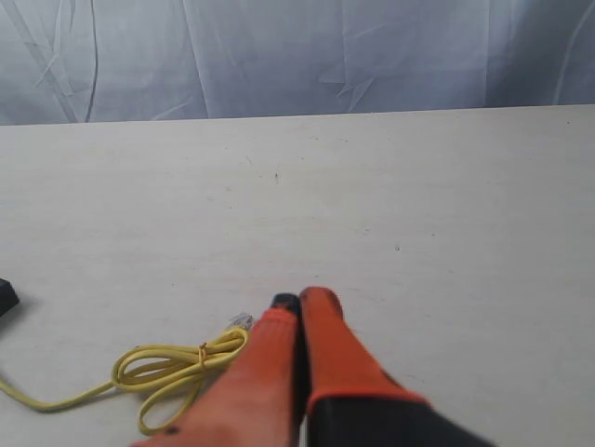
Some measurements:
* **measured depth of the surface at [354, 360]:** 8.3 cm
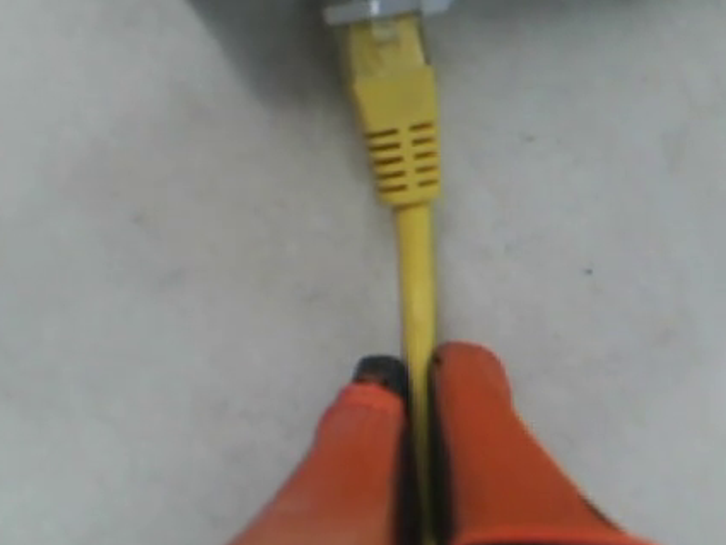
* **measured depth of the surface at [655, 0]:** 13.6 cm
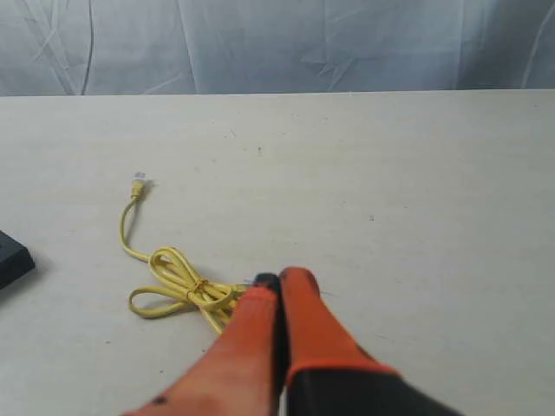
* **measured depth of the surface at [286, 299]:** 9.9 cm
